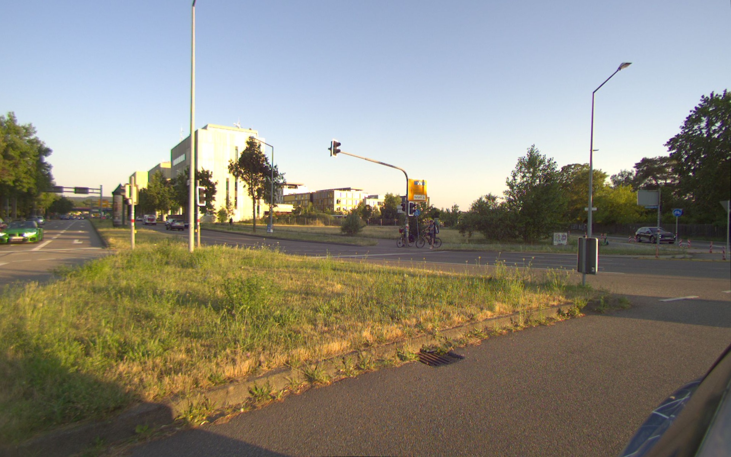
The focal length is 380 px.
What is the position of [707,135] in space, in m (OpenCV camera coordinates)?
(45.54, -11.20, 49.66)

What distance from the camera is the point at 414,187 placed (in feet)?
86.2

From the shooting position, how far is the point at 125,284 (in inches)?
287

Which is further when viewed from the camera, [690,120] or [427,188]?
[690,120]

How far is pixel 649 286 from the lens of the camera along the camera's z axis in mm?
9422

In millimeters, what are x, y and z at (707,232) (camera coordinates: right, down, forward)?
(43639, 1073, 47528)

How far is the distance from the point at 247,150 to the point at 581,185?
66491 mm

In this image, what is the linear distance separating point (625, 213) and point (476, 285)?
2861 inches

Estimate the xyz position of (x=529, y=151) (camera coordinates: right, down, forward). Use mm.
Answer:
(13743, -5753, 30866)

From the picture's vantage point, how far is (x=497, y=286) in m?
7.70

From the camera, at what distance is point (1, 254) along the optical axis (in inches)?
653

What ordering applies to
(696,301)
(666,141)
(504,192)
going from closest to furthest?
(696,301), (504,192), (666,141)

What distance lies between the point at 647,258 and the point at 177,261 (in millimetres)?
20632

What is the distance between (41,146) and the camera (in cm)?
4820

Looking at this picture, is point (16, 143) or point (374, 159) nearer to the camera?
point (374, 159)

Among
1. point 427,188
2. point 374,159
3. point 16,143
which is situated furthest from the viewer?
point 16,143

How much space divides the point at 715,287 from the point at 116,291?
13.6m

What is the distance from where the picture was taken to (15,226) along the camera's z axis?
2514 cm

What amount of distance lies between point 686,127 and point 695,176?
25.8 feet

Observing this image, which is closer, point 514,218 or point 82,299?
point 82,299

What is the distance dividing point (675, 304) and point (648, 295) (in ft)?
3.40

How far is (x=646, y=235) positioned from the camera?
38.4m

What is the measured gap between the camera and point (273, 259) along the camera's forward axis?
40.8 ft
